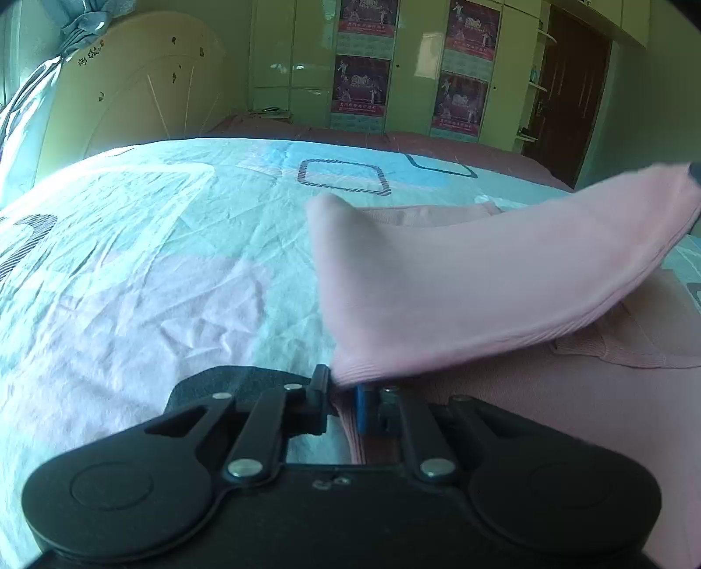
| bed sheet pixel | (145, 272) |
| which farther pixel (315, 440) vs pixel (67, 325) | Pixel (67, 325) |
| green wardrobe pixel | (289, 57) |
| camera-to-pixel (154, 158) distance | 38.0 cm |
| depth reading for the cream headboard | 69.7 cm |
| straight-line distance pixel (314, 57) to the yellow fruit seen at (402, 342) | Not in frame |
